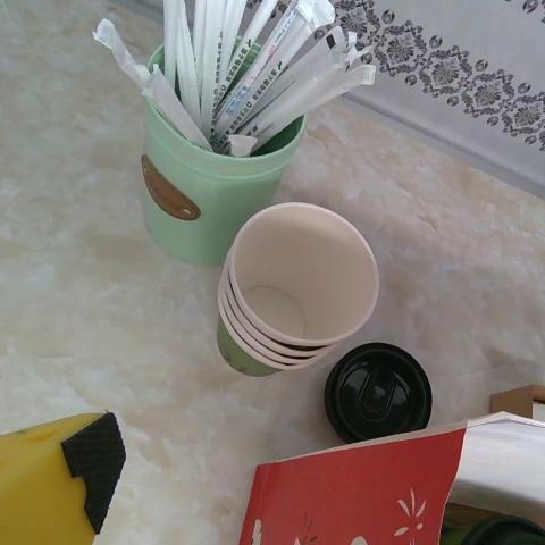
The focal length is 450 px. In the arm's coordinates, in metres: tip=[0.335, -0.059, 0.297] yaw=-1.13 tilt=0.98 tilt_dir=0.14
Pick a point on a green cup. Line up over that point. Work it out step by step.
Green cup: at (203, 193)
Where the gripper would land: (187, 477)
Gap right in the picture ≈ -0.027 m (measured parallel to the ground, though from here the point appears right of the landing spot)
Gap up in the picture ≈ 0.171 m
Picture right, in the arm's axes = (cos(yaw), sin(yaw)) = (cos(-1.13), sin(-1.13)) = (0.427, -0.904)
Picture up, in the arm's axes = (-sin(yaw), cos(yaw)) = (0.904, 0.427)
Move = gap right * picture right + gap up * picture up = -0.027 * (0.427, -0.904) + 0.171 * (0.904, 0.427) = (0.143, 0.097) m
New position = tip + move = (0.335, -0.059) + (0.143, 0.097) = (0.478, 0.038) m
Length of the move = sqrt(0.143^2 + 0.097^2) = 0.173 m
Lined up before the move (within 0.02 m)? 0.173 >= 0.02, so no
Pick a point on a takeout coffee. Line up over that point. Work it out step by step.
Takeout coffee: at (378, 392)
Where the gripper would land: (187, 477)
Gap right in the picture ≈ 0.147 m
Gap up in the picture ≈ 0.071 m
Picture right, in the arm's axes = (cos(yaw), sin(yaw)) = (cos(-1.13), sin(-1.13)) = (0.427, -0.904)
Picture up, in the arm's axes = (-sin(yaw), cos(yaw)) = (0.904, 0.427)
Move = gap right * picture right + gap up * picture up = 0.147 * (0.427, -0.904) + 0.071 * (0.904, 0.427) = (0.127, -0.103) m
New position = tip + move = (0.335, -0.059) + (0.127, -0.103) = (0.462, -0.162) m
Length of the move = sqrt(0.127^2 + (-0.103)^2) = 0.164 m
Lined up before the move (within 0.02 m)? 0.164 >= 0.02, so no
